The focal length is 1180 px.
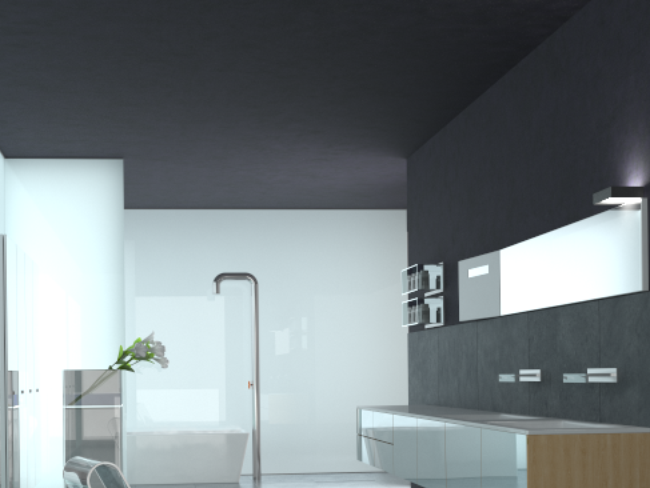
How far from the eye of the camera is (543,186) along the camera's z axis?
8.71 meters

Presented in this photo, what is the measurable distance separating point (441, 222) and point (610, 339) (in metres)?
4.51

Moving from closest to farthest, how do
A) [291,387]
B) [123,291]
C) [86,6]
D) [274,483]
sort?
[86,6] < [123,291] < [274,483] < [291,387]

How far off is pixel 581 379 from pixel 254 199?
9.24 meters

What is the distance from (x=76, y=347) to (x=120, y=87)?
3.79 m

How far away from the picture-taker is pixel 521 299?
9.05m

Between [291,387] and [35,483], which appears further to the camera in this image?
[291,387]

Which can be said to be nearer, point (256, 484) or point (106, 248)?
point (106, 248)

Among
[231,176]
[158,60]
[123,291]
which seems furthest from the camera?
[231,176]

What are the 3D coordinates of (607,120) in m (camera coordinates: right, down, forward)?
(1.75, -0.75, 7.54)

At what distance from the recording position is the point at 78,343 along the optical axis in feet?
41.3

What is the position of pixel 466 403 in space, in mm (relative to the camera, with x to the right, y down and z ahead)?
(1274, 1436, 10625)

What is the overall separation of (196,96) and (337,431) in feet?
25.3

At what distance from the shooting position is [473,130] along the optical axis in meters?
10.6

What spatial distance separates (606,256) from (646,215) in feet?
1.83

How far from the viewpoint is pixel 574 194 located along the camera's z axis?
8.08m

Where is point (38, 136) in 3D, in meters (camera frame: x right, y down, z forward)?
(-2.82, -1.05, 11.71)

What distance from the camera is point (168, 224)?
1671cm

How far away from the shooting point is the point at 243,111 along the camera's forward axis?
35.4ft

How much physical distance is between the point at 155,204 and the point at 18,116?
5631 mm

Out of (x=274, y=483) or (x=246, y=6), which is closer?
(x=246, y=6)

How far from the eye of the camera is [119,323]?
12693 mm

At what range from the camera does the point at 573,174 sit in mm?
8116
